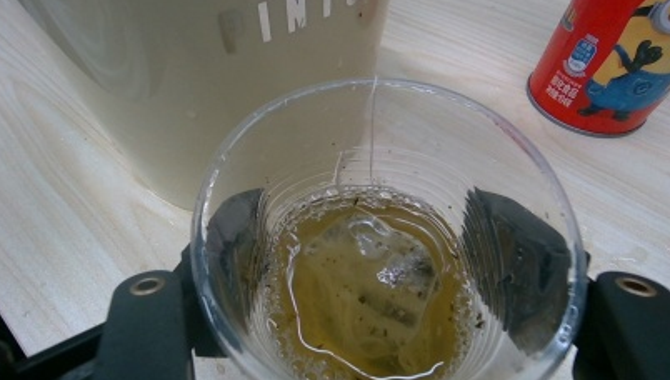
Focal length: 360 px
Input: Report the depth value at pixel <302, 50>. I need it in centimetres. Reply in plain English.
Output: From the lens, pixel <302, 50> is about 11.9 cm away.
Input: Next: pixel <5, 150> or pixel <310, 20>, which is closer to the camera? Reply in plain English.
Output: Of pixel <5, 150> and pixel <310, 20>, the camera is closer to pixel <310, 20>.
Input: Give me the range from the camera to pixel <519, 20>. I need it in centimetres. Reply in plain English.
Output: In camera coordinates, pixel <519, 20> has a depth of 27.9 cm.
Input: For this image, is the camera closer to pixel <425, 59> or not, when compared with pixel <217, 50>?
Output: no
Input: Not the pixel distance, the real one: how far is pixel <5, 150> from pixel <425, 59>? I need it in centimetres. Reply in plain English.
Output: The actual distance between pixel <5, 150> and pixel <425, 59> is close to 25.8 cm.
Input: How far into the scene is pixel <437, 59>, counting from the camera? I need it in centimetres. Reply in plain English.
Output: The distance between the lens and pixel <437, 59> is 24.9 cm.
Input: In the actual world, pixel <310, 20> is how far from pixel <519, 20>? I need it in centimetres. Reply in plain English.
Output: The estimated distance from pixel <519, 20> to pixel <310, 20> is 23.7 cm.
